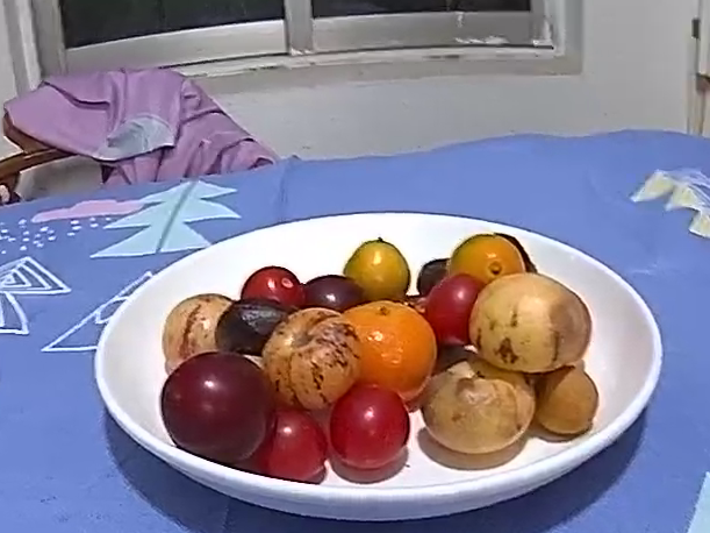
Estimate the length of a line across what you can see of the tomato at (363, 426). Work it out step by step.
Physical size: about 3.0 cm
Edges: (328, 424), (408, 430)
Size in the image = sqrt((408 - 328)^2 + (430 - 424)^2) = 80 px
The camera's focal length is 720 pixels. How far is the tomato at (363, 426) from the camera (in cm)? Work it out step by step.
Depth = focal length * physical size / size in the image = 720 * 3.0 / 80 = 27.0 cm
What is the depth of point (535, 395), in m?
0.275
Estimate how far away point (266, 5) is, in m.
1.404
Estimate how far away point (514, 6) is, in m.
1.416
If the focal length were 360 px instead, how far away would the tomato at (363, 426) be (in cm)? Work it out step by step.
Depth = focal length * physical size / size in the image = 360 * 3.0 / 80 = 13.5 cm
